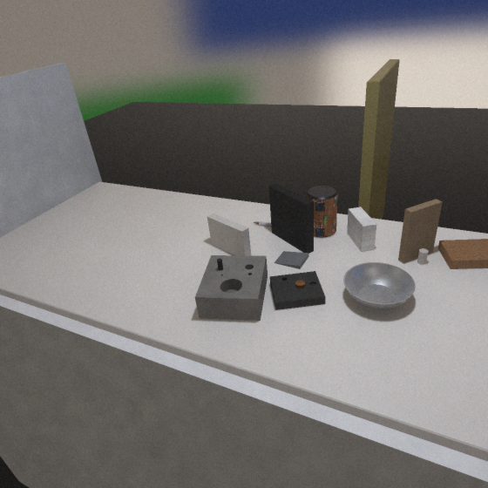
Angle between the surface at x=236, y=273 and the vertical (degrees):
90
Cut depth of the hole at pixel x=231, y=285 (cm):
2.6
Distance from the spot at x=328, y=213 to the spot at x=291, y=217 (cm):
9.3
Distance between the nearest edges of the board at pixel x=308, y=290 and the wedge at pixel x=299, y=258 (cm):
3.8
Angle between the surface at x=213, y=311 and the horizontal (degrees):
90
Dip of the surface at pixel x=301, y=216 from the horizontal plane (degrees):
90
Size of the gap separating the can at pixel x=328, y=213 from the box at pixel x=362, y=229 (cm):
2.7
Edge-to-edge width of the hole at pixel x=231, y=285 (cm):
4.3
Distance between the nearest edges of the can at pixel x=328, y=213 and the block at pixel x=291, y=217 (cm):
4.0
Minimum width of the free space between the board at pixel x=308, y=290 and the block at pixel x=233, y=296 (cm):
0.8
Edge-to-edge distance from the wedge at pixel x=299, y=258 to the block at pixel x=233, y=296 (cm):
4.9
